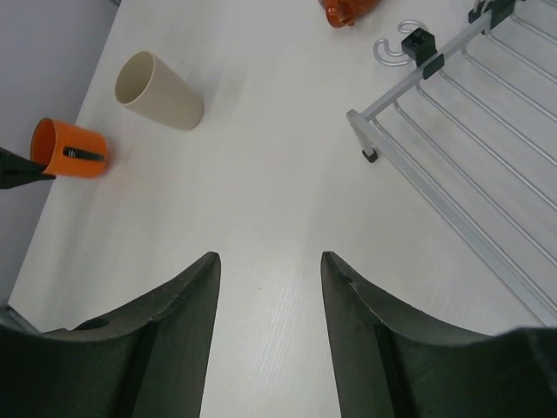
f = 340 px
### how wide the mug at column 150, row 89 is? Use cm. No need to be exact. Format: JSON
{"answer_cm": 7}

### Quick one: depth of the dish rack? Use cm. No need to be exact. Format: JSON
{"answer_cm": 32}

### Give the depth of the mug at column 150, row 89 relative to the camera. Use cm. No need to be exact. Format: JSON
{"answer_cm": 42}

